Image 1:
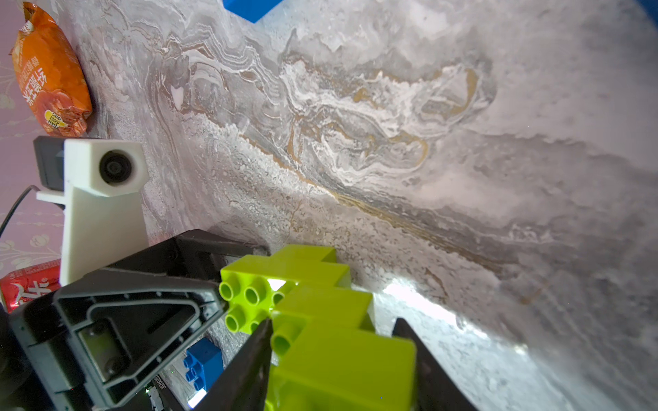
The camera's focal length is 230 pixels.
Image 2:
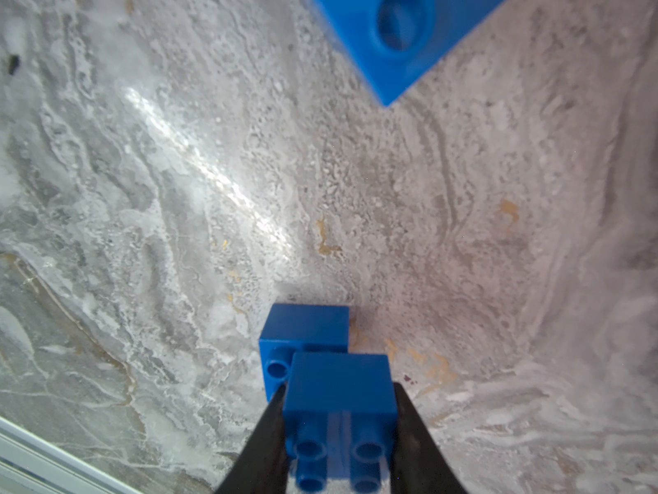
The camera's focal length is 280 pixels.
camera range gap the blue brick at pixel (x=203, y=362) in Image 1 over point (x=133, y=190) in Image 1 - 6.7 cm
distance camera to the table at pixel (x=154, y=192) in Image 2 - 9.9 cm
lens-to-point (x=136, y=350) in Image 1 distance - 12.7 cm
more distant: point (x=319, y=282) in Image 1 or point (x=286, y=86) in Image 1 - point (x=286, y=86) in Image 1
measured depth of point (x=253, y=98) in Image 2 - 8.3 cm
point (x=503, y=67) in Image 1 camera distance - 7.9 cm
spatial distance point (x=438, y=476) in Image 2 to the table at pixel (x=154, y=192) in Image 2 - 11.4 cm
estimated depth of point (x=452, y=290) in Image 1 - 10.1 cm
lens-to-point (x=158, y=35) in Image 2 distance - 7.8 cm
